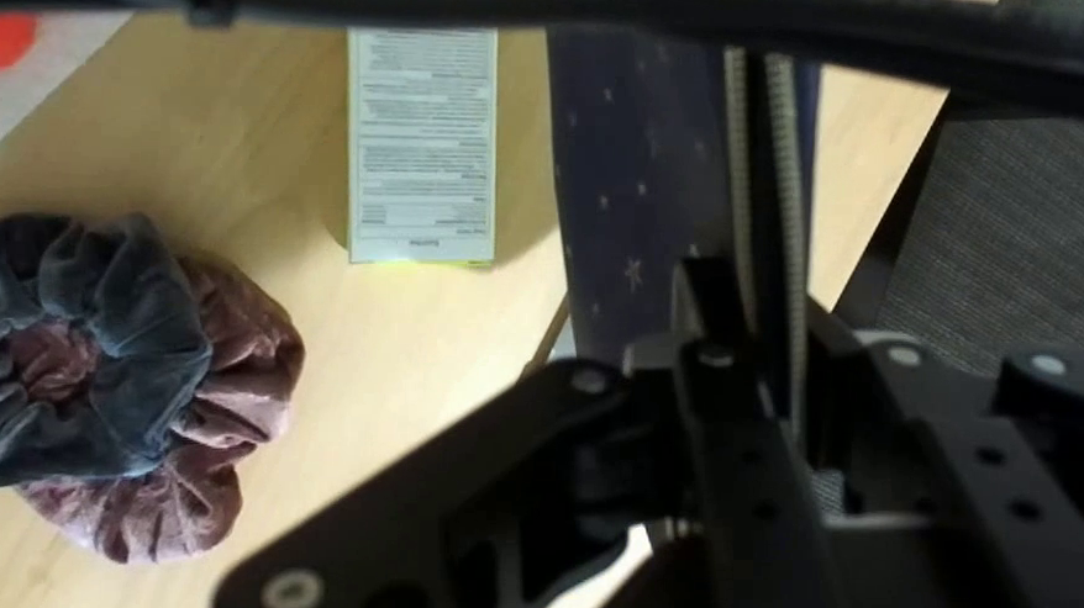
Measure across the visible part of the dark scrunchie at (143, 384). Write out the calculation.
Physical size ≈ 8.7 cm
Edge pixels: (55, 216), (55, 476)
Size in the image = 476 − 216 = 260 px
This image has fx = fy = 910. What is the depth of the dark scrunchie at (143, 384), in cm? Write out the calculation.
Distance from the camera = focal length × physical size / size in the image = 910 × 8.7 / 260 = 30.4 cm
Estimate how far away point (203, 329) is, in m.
0.311
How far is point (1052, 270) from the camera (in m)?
1.447
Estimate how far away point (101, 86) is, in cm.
31.8
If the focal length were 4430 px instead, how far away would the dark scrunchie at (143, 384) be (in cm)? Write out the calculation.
Distance from the camera = focal length × physical size / size in the image = 4430 × 8.7 / 260 = 148.2 cm
